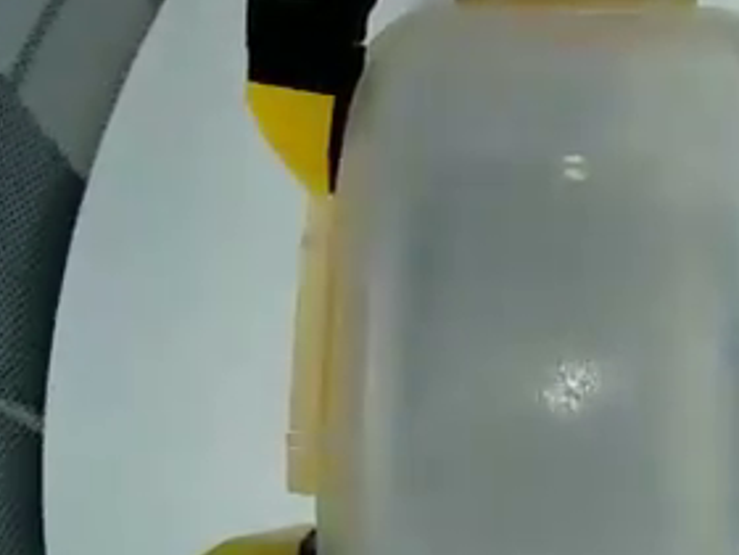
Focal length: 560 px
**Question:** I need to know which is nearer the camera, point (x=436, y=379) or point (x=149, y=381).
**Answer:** point (x=436, y=379)

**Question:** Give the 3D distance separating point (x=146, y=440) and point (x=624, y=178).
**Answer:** Approximately 19.5 cm.

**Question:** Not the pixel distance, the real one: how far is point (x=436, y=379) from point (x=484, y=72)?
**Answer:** Approximately 7.1 cm.

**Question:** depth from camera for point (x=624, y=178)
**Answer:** It's 10.8 cm away.

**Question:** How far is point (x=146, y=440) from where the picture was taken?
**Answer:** Its depth is about 20.6 cm.

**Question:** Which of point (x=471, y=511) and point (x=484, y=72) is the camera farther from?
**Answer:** Point (x=484, y=72) is the more distant one.

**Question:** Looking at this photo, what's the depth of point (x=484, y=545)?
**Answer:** About 10.2 cm from the camera.

